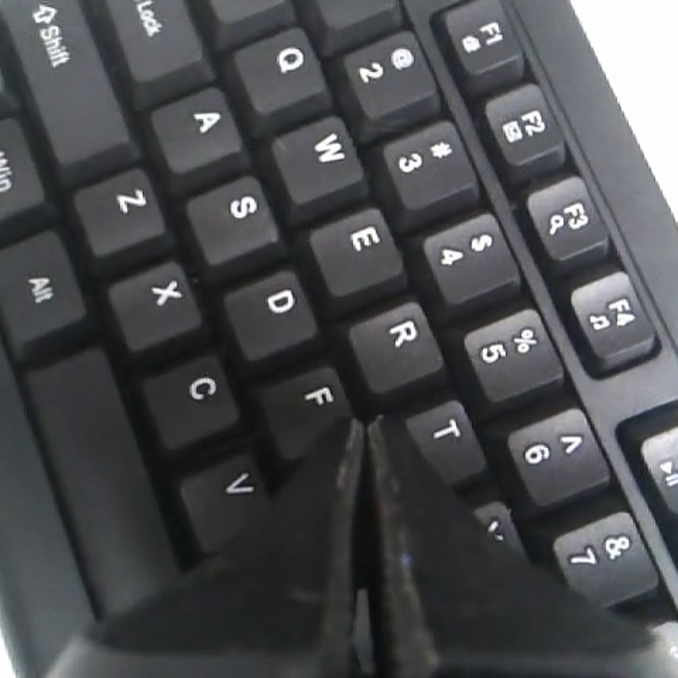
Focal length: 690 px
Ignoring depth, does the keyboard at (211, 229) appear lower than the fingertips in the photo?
No.
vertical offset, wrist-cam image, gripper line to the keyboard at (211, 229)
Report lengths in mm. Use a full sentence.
In the gripper frame, the vertical correction needed to align with the keyboard at (211, 229) is 42 millimetres up.
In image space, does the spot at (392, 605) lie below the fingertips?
Yes.
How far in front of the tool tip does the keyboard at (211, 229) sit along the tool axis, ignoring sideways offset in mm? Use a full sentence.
Along the tool axis, the keyboard at (211, 229) sits beyond the tool tip by 27 millimetres.
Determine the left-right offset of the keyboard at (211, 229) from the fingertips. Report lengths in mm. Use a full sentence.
Lining my fingers up with the keyboard at (211, 229) takes a sideways move of 28 millimetres to the left.
